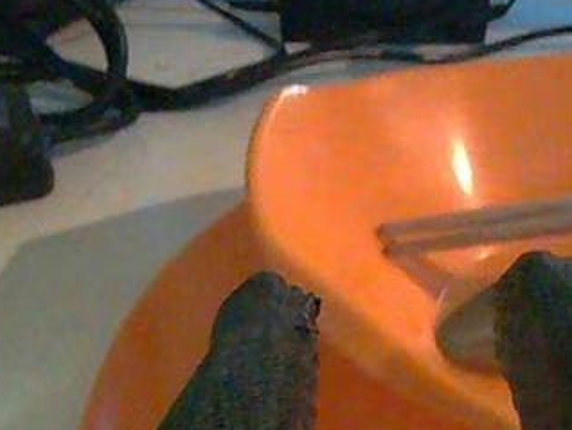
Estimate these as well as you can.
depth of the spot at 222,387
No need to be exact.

around 7 cm

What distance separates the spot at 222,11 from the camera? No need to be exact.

around 50 cm

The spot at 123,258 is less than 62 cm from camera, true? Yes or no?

yes

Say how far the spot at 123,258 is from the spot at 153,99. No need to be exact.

around 13 cm

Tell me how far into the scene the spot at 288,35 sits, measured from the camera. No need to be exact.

around 47 cm

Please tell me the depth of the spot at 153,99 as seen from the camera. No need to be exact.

around 39 cm

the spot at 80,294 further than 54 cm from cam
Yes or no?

no

